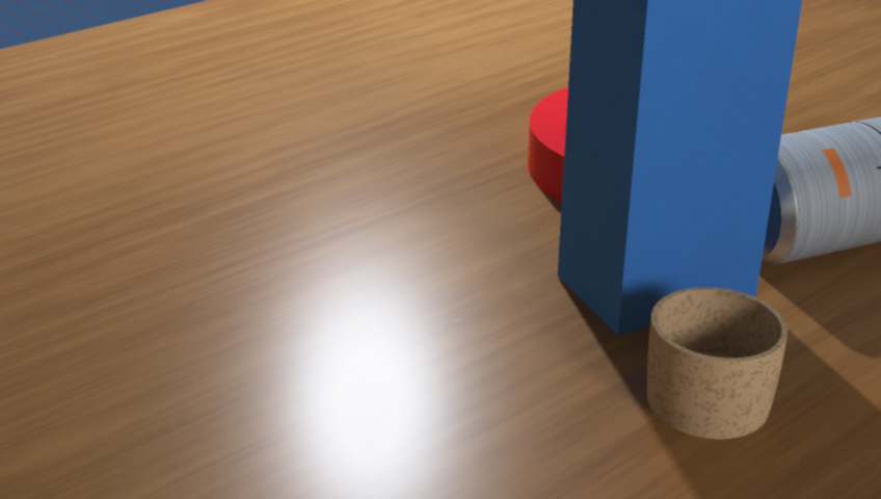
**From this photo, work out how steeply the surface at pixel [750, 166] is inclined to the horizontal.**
90 degrees

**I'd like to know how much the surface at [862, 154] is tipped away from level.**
32 degrees

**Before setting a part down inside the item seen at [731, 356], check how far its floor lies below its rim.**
1.0 inches

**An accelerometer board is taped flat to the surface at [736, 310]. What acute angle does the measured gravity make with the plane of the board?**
1 degree

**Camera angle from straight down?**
60 degrees

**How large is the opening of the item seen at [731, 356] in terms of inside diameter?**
1.7 inches

